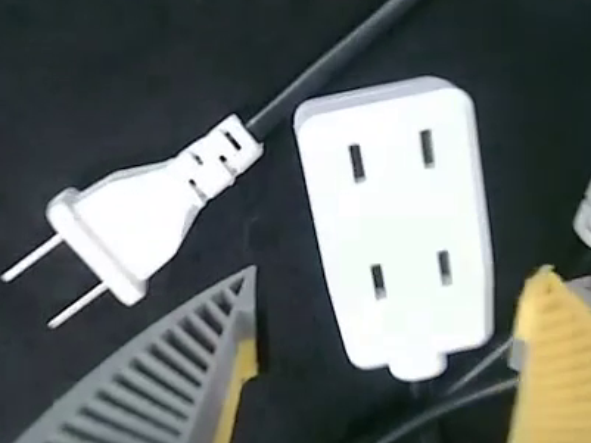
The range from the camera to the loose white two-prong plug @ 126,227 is 0.13m.
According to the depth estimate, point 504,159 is 0.13m from the camera.
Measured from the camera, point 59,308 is 0.14m away.
